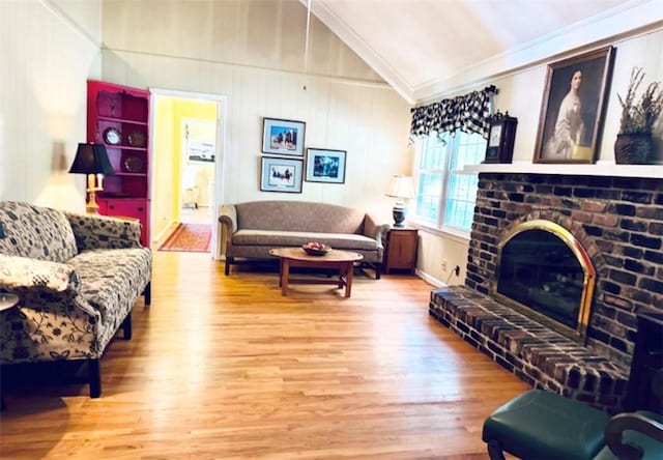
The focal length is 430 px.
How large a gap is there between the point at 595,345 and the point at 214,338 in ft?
8.38

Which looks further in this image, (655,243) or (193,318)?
(193,318)

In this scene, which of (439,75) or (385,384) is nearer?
(385,384)

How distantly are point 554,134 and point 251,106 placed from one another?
11.7 ft

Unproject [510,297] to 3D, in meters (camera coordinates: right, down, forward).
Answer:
(1.49, 0.57, 3.56)

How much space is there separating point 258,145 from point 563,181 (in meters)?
3.64

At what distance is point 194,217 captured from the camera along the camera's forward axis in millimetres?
9688

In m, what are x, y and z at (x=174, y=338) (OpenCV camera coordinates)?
(-1.11, 0.77, 3.03)

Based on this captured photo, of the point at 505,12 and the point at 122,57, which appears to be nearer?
the point at 505,12

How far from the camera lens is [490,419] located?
1.62m

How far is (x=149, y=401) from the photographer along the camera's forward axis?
223cm

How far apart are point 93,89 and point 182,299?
2609 millimetres

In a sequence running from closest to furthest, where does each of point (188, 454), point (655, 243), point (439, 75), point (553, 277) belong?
point (188, 454) → point (655, 243) → point (553, 277) → point (439, 75)

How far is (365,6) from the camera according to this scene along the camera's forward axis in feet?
15.2

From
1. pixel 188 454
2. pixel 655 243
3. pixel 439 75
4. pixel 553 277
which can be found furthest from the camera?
pixel 439 75

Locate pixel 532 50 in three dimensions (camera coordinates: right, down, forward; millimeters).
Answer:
(1644, -1466, 3480)

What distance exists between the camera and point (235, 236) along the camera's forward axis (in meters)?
4.85

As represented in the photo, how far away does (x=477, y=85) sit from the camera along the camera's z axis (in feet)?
14.4

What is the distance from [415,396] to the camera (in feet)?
8.14

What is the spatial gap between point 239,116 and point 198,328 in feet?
10.1

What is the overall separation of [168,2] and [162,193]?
2963 millimetres

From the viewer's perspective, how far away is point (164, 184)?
714 centimetres

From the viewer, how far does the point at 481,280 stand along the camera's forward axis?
392 cm
